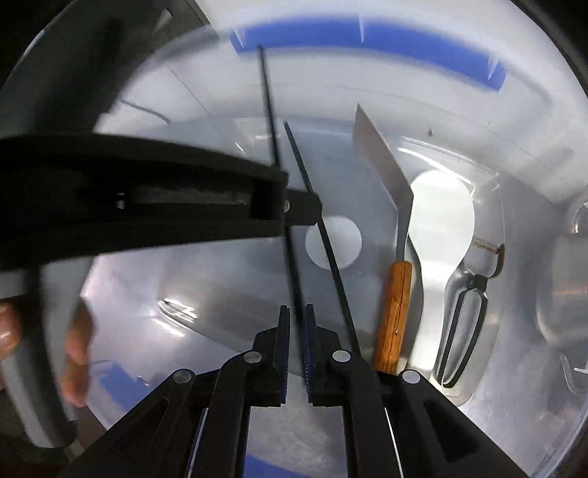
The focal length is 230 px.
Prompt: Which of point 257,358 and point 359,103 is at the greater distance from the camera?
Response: I'd go with point 359,103.

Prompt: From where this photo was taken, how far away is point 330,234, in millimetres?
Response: The camera is 232 millimetres from point 330,234.

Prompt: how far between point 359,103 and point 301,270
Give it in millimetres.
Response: I get 209 millimetres.

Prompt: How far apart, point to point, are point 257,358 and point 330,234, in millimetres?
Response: Estimated: 174 millimetres.

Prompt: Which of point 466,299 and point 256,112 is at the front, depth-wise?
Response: Point 466,299, it seems.

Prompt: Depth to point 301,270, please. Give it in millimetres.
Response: Approximately 233 millimetres.

